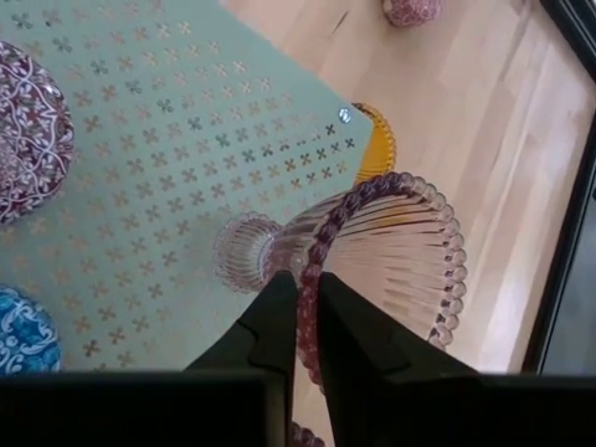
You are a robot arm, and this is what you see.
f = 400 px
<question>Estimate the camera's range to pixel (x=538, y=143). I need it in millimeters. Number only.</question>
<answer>610</answer>
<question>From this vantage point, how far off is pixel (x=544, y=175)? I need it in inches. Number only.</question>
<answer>24.3</answer>
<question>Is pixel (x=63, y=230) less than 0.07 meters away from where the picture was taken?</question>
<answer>no</answer>
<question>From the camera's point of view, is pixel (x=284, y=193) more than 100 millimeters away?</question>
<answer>yes</answer>
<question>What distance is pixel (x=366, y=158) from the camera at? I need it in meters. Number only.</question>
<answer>0.327</answer>
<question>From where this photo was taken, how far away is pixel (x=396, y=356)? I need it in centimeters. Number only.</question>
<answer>6.4</answer>
